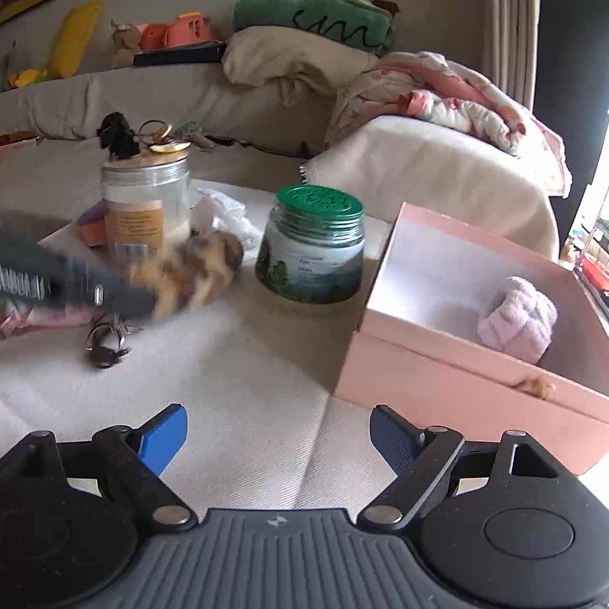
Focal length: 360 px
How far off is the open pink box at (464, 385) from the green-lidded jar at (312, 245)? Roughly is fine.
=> 5in
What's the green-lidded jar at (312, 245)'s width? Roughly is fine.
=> 3in
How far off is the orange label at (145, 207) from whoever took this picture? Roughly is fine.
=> 10in
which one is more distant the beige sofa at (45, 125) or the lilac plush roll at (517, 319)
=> the beige sofa
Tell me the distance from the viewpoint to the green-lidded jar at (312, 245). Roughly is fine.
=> 10in
